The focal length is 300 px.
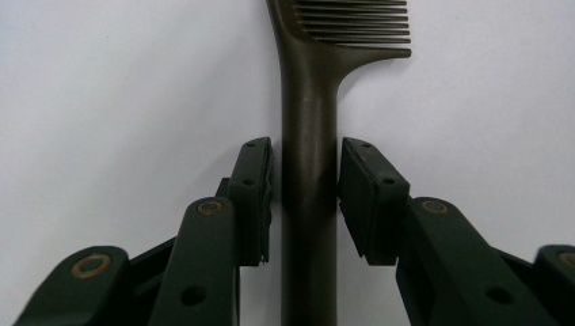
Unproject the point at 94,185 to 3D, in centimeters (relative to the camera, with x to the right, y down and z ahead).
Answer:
(-7.4, 0.8, 11.2)

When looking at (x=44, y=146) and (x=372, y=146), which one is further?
(x=44, y=146)

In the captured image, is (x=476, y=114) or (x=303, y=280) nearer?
(x=303, y=280)

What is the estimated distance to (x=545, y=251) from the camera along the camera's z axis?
0.059 meters

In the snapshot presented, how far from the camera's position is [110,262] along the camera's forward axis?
5.6 cm

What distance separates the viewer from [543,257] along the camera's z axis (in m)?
0.058

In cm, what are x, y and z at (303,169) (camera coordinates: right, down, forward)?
(0.5, 0.2, 8.9)

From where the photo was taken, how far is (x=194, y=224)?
0.064 meters

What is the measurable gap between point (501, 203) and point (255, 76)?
10.5 cm

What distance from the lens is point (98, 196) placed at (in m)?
0.112

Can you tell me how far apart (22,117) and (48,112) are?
0.033 feet

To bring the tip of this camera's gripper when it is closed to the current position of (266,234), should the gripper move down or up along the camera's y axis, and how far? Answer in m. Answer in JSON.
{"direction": "down", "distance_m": 0.018}

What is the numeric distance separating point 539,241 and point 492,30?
3.24 inches

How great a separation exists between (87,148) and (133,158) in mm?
18

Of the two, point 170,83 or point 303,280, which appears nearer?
point 303,280

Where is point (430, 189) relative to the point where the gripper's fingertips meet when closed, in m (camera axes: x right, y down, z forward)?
(0.045, 0.008, 0.000)

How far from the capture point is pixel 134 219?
4.43 inches

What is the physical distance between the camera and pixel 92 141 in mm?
111

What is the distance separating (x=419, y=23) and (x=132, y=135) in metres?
0.115

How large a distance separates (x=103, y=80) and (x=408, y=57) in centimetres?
11.5

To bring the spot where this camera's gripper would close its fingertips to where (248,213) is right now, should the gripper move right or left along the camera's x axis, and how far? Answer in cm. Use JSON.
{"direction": "left", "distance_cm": 2.0}

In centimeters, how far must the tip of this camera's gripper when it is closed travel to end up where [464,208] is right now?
6.0

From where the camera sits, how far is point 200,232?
0.062 m

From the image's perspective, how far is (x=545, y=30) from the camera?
0.356ft

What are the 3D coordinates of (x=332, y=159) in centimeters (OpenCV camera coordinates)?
(1.4, -0.1, 9.1)
